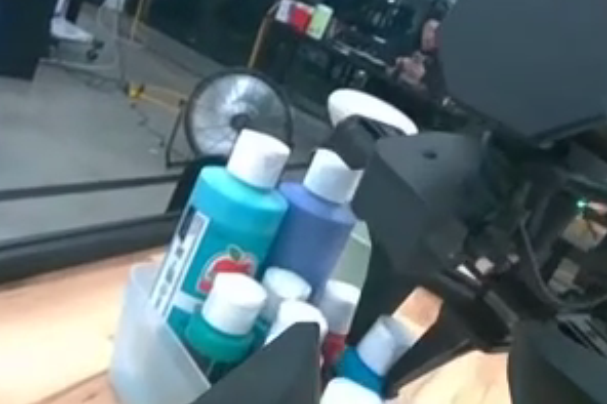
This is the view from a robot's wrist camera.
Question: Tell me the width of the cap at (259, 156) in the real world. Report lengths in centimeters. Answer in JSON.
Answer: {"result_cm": 2.7}

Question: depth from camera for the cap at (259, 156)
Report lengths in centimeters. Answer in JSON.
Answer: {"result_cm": 34.0}

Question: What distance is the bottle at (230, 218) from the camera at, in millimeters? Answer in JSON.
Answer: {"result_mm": 334}

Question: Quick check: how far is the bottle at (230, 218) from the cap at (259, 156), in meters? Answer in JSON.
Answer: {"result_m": 0.035}

